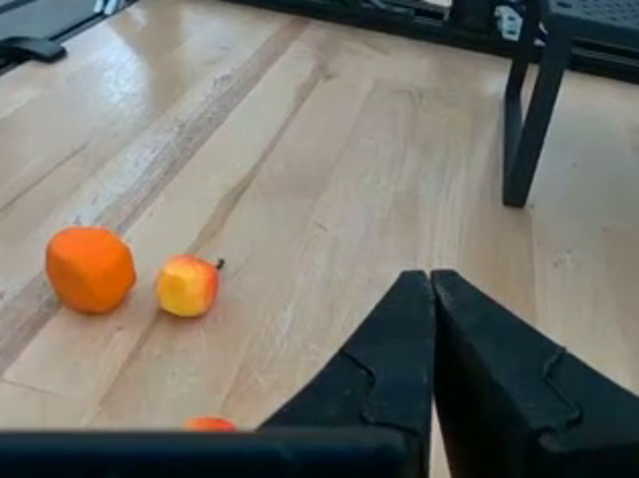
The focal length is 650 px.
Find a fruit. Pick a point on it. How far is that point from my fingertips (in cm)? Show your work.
Where the fingertips would meet: pixel (425, 296), depth ~ 10.9 cm
Fruit: pixel (87, 255), depth ~ 30.2 cm
Forward = object depth - fingertip depth = 30.2 - 10.9 = 19.3 cm
Right of the fingertips ~ -13.9 cm
Down from the fingertips ~ 1.4 cm
Total distance = sqrt(forward**2 + right**2 + down**2) = sqrt(19.3**2 + (-13.9)**2 + 1.4**2) = 23.8 cm
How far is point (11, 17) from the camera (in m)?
2.877
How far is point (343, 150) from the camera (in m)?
0.493
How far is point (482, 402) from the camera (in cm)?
7.2
